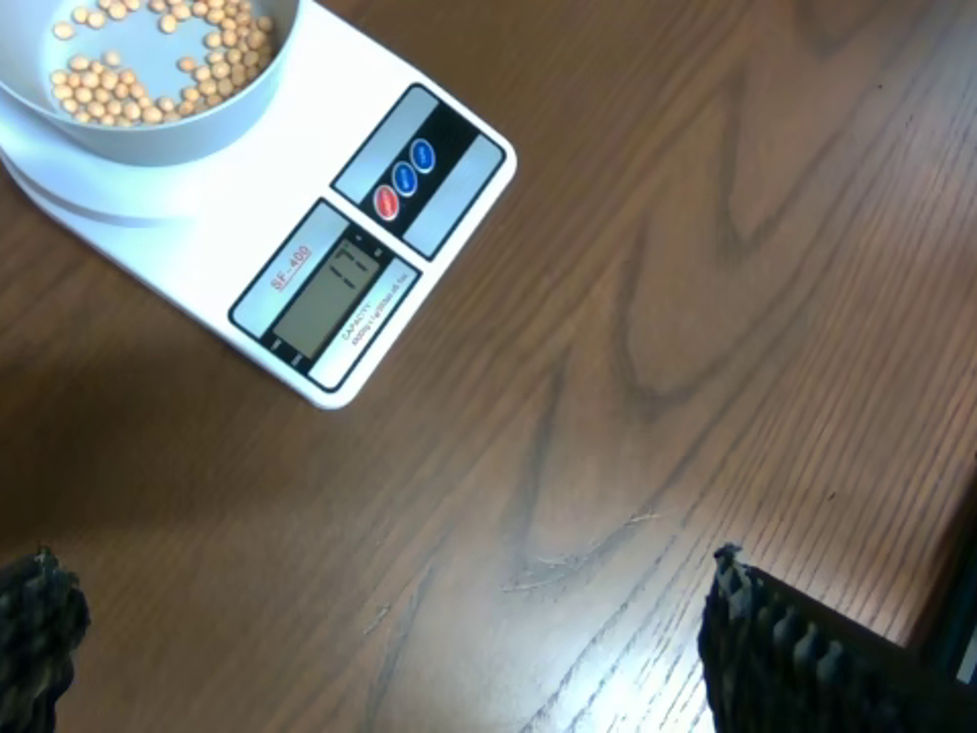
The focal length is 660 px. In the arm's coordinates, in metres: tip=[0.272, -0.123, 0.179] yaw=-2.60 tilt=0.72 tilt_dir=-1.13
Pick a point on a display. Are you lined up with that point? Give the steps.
Display: pixel (308, 322)
Where the gripper would land, going straight down: (357, 563)
Offset right in the picture ≈ -0.023 m
Offset up in the picture ≈ 0.096 m
Picture right, in the arm's axes = (cos(yaw), sin(yaw)) = (cos(-2.60), sin(-2.60)) = (-0.857, -0.516)
Picture up, in the arm's axes = (-sin(yaw), cos(yaw)) = (0.516, -0.857)
Move = offset right × picture right + offset up × picture up = -0.023 × (-0.857, -0.516) + 0.096 × (0.516, -0.857) = (0.069, -0.070) m
Goal = tip + move = (0.272, -0.123) + (0.069, -0.070) = (0.341, -0.193) m
Distance to move = √(0.069² + (-0.070)²) = 0.098 m
Lined up (within 0.02 m)? 0.098 ≥ 0.02, so no
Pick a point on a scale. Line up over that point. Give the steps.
Scale: pixel (296, 235)
Where the gripper would land, going straight down: (357, 563)
Offset right in the picture ≈ -0.030 m
Offset up in the picture ≈ 0.133 m
Picture right, in the arm's axes = (cos(yaw), sin(yaw)) = (cos(-2.60), sin(-2.60)) = (-0.857, -0.516)
Picture up, in the arm's axes = (-sin(yaw), cos(yaw)) = (0.516, -0.857)
Move = offset right × picture right + offset up × picture up = -0.030 × (-0.857, -0.516) + 0.133 × (0.516, -0.857) = (0.094, -0.099) m
Goal = tip + move = (0.272, -0.123) + (0.094, -0.099) = (0.366, -0.222) m
Distance to move = √(0.094² + (-0.099)²) = 0.137 m
Already lined up (within 0.02 m)? 0.137 ≥ 0.02, so no
